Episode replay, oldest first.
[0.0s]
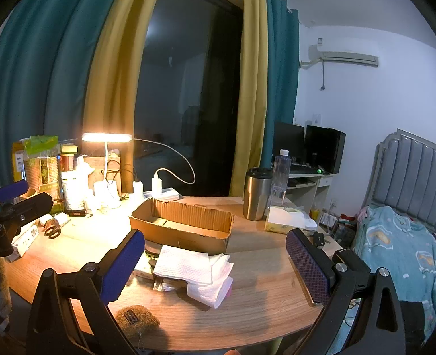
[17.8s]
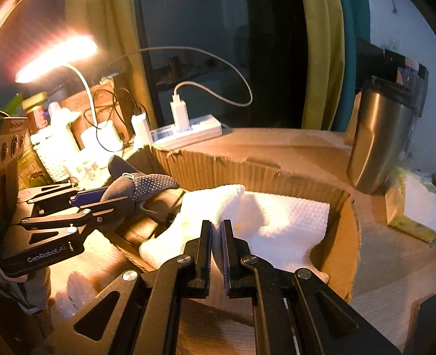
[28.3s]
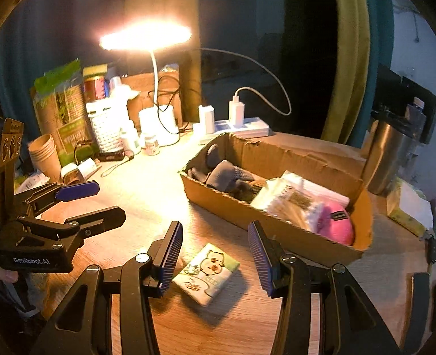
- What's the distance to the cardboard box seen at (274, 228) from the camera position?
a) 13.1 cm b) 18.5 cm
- b
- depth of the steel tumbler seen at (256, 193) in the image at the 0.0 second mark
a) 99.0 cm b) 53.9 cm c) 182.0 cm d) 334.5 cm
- b
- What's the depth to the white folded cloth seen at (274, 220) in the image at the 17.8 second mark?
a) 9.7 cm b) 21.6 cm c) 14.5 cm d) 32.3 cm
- c
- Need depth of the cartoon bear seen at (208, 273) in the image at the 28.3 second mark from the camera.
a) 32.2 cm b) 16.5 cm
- b
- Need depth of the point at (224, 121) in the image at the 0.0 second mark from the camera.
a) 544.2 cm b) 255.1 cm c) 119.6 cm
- c
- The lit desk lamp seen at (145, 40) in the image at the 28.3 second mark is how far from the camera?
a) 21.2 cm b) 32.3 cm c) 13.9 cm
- a
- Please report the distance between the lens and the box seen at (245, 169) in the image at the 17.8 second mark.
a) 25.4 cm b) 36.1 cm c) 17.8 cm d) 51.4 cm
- c
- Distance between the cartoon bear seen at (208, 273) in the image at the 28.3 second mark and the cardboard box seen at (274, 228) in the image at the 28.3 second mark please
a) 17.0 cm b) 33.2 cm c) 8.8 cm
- c
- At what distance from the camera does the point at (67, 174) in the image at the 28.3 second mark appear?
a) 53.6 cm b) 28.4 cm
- b
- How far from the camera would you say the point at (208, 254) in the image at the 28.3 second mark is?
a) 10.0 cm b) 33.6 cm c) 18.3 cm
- c
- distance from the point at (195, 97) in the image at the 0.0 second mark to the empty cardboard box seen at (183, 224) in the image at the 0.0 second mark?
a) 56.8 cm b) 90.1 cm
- b
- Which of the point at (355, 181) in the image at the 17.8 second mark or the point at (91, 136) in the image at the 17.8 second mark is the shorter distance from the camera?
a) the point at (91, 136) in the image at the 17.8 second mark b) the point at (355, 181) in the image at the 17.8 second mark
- b
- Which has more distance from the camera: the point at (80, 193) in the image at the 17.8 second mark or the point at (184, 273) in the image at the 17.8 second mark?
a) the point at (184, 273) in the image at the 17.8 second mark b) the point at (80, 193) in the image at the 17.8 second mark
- b
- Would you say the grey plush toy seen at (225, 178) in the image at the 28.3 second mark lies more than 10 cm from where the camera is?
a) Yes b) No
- a
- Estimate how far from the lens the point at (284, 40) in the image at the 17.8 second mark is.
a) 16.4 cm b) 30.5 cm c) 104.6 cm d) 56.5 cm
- d
